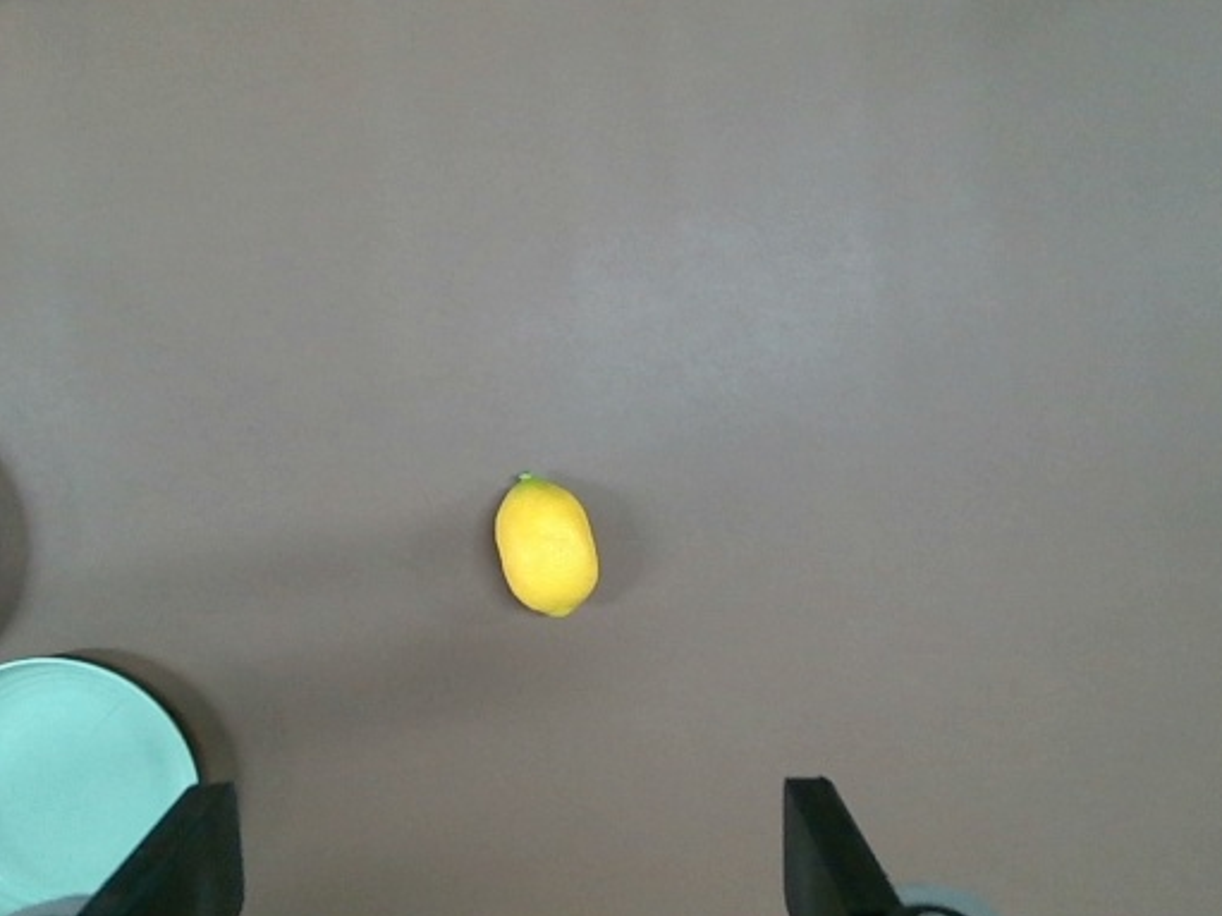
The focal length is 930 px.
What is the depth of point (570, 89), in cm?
60.5
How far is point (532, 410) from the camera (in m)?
0.619
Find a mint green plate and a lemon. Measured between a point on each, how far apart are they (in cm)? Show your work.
Mint green plate: pixel (46, 764), depth ≈ 62.3 cm
Lemon: pixel (546, 541), depth ≈ 57.2 cm
Gap in the image plane ≈ 37.6 cm
Depth gap = 62.3 − 57.2 = 5.1 cm
Straight-line distance = √(gap in the image plane² + depth gap²) = √(37.6² + 5.1²) = 37.9 cm
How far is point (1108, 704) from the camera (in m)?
0.630
